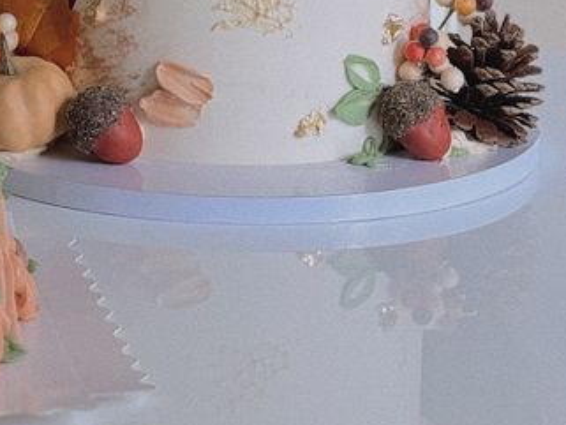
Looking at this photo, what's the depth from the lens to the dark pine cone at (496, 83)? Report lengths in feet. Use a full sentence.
The camera sees the dark pine cone at (496, 83) at a depth of 4.7 ft.
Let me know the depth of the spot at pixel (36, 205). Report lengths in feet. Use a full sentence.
The photo places the spot at pixel (36, 205) at a depth of 4.5 ft.
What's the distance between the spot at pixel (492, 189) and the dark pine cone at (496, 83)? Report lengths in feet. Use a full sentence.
A string stretched from the spot at pixel (492, 189) to the dark pine cone at (496, 83) would measure 0.2 ft.
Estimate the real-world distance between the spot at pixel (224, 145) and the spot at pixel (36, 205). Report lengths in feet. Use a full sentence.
Measured point to point, the spot at pixel (224, 145) and the spot at pixel (36, 205) are 0.3 ft apart.
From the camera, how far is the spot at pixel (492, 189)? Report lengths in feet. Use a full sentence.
The distance between the camera and the spot at pixel (492, 189) comes out to 4.6 ft.
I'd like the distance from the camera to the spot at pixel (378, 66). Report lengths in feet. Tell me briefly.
The depth of the spot at pixel (378, 66) is 4.6 ft.
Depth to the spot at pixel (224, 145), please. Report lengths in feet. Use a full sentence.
Looking through the camera, the spot at pixel (224, 145) is about 4.6 ft away.
